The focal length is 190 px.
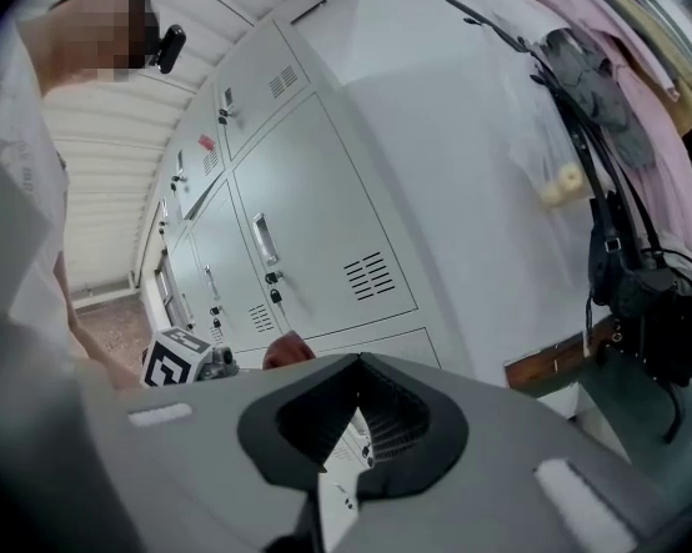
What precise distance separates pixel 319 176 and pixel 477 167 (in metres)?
0.571

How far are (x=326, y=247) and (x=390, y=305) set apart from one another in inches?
5.46

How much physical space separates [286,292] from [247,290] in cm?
12.9

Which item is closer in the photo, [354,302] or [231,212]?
[354,302]

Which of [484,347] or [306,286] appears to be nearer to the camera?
[306,286]

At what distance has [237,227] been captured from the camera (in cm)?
40.3

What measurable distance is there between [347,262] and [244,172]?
0.321m

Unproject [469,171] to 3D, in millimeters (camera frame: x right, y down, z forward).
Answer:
(417, -354, 509)

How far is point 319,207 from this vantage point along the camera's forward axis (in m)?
0.301

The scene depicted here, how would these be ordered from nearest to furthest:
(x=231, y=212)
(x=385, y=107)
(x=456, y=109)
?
1. (x=231, y=212)
2. (x=456, y=109)
3. (x=385, y=107)

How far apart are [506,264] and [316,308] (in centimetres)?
64.0

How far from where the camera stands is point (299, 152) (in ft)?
0.969

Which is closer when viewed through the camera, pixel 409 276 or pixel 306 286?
pixel 409 276

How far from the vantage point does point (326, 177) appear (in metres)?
0.283

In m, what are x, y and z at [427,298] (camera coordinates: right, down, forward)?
(0.117, 0.034, 0.256)

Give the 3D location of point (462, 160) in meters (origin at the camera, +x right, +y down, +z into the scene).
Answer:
(0.398, -0.396, 0.507)

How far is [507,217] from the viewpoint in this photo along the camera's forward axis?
491 mm

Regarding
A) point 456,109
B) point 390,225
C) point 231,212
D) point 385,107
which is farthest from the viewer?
point 385,107

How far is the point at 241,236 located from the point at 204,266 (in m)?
0.238

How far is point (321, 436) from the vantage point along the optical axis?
7.7cm

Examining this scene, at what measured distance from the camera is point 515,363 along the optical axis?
56.9cm

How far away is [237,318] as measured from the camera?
1.574 feet

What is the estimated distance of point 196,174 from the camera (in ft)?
1.464
